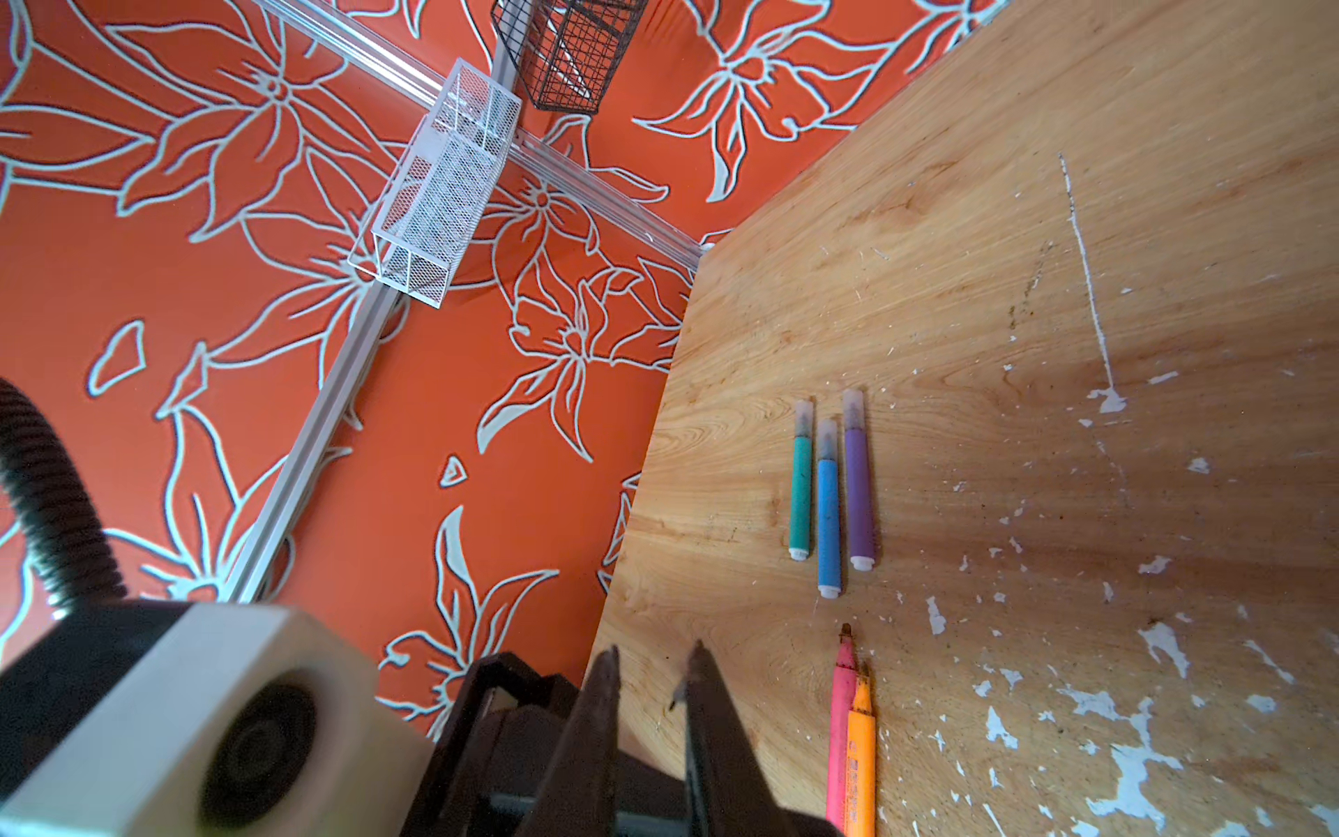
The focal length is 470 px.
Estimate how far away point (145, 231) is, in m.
0.55
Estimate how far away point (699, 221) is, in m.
0.81
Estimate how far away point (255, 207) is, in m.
0.60
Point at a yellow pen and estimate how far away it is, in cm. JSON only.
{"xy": [862, 707], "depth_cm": 28.2}
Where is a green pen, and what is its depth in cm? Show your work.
Position in the image: (802, 483)
Edge pixels: (799, 560), (806, 400)
Size in the image = √((806 - 799)² + (560 - 400)²) = 160 px
Physical size ≈ 13.6 cm
Depth = focal length · physical size / size in the image = 470 · 13.6 / 160 = 40.0 cm
